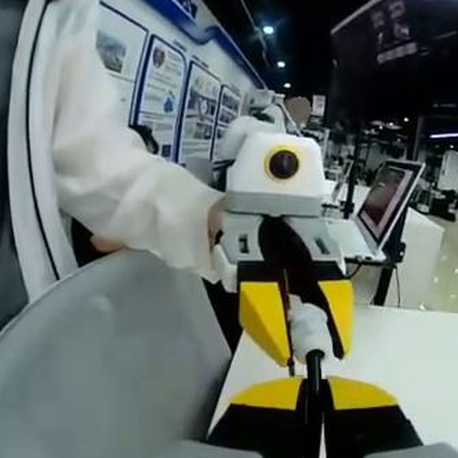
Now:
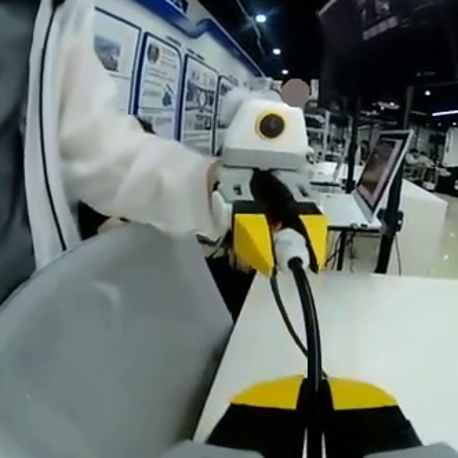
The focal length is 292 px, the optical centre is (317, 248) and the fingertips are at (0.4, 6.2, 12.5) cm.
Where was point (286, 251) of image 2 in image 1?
[304, 340]
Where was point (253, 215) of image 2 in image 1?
[262, 284]
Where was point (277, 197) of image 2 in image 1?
[292, 254]
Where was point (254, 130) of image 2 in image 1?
[263, 169]
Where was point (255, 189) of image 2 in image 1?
[264, 241]
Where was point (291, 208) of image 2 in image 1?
[308, 270]
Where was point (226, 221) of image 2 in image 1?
[231, 283]
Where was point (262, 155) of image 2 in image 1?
[273, 199]
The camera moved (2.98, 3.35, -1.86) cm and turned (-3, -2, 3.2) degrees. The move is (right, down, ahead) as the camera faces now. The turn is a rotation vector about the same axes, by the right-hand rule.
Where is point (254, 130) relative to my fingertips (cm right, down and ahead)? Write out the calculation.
Same point in image 1: (263, 169)
Lens distortion: too large to triangulate
Estimated depth ≈ 23.8 cm
Right of the camera ≈ -5.6 cm
Down from the camera ≈ -10.4 cm
From the fingertips = (right, down, depth) − fingertips = (-5.6, -10.4, 23.8) − (0.4, 6.2, 12.5) = (-6.0, -16.6, 11.3) cm
Would closing now pinch that exact spot? no
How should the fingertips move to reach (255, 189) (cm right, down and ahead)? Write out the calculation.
Same point in image 1: (264, 241)
Lens distortion: small
Without the rotation = (264, 241) rotated by (3, 2, -3.2) degrees = (274, 228)
Disparity in y = 228 − 189 = 39 px
Pixels from centre = 228 − 248 = -20 px
Depth = (focal length × move down − pixels from centre × move ahead) ÷ disparity = (292 × 3.35 − (-20) × (-1.86)) ÷ 39 = (978.2 − 37.2) ÷ 39 = 941 ÷ 39 = 24.1 cm
Right of the camera ≈ -5.3 cm
Down from the camera ≈ -5.0 cm
From the fingertips = (right, down, depth) − fingertips = (-5.3, -5.0, 24.1) − (0.4, 6.2, 12.5) = (-5.7, -11.2, 11.6) cm
Would closing now pinch that exact spot? no
